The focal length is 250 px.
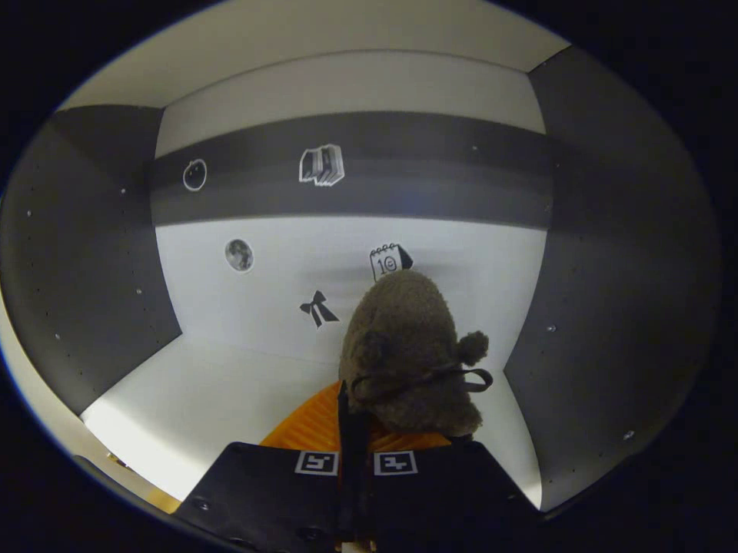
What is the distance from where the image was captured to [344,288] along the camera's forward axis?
255 mm

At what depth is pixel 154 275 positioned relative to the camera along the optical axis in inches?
10.27

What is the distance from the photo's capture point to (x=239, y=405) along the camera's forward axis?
20.3 cm

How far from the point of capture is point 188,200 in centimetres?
23.4

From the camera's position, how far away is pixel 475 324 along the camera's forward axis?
25.3cm

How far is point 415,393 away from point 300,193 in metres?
0.220

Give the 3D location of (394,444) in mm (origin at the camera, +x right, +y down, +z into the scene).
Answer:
(12, 76, 76)

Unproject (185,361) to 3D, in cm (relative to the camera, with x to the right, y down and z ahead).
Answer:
(-26.2, 13.8, 25.8)

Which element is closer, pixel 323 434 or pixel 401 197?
pixel 323 434

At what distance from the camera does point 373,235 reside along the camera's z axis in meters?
0.233

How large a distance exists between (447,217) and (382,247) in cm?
7.2

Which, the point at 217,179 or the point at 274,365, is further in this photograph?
the point at 274,365

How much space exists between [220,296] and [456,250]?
0.291m

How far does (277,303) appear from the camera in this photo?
0.271 meters

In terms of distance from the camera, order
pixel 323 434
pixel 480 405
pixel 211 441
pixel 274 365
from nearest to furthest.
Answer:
pixel 323 434
pixel 211 441
pixel 480 405
pixel 274 365

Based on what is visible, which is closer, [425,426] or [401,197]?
[425,426]

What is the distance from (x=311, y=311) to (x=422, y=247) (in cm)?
14.5

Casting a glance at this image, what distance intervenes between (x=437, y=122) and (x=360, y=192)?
0.115m

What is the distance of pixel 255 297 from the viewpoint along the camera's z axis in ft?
0.893

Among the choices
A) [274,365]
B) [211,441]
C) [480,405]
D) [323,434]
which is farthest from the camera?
[274,365]

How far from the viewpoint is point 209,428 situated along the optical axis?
15.9cm

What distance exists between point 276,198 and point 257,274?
3.97 inches

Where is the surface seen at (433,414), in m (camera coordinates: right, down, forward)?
(0.030, 0.069, 0.090)
